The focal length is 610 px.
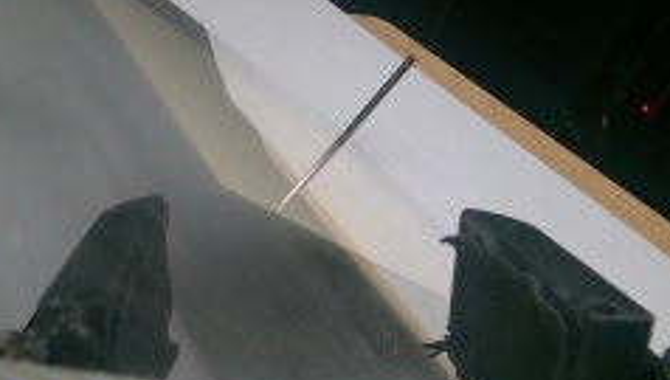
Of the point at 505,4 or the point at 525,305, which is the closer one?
the point at 525,305

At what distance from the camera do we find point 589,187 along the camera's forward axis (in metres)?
0.530

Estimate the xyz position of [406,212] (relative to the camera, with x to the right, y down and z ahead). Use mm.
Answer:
(40, 13, 361)

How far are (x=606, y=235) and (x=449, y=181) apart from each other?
10.7 cm

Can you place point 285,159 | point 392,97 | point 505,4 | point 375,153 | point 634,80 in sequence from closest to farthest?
point 285,159
point 375,153
point 392,97
point 505,4
point 634,80

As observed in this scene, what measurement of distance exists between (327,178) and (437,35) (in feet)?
4.252

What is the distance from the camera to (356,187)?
0.365 m

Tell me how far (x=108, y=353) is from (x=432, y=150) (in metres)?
0.388

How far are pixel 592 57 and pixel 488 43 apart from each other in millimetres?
249

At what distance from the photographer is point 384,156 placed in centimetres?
41.2

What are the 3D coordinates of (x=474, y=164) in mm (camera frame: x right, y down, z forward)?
(95, -17, 445)

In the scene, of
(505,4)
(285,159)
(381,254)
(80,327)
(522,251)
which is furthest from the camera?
(505,4)

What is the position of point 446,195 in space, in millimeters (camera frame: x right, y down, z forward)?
(68, 4, 395)

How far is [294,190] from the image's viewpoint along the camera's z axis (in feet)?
1.116

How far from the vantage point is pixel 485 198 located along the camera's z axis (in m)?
0.407

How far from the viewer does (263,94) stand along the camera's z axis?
1.414 feet

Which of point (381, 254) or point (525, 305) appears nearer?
point (525, 305)

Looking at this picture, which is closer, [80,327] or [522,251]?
[80,327]

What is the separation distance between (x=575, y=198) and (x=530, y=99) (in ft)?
4.189

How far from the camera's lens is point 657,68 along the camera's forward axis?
1.949 m

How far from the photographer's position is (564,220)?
418 millimetres

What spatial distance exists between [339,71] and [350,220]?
0.210 meters

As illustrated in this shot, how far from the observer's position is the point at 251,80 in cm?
44.2
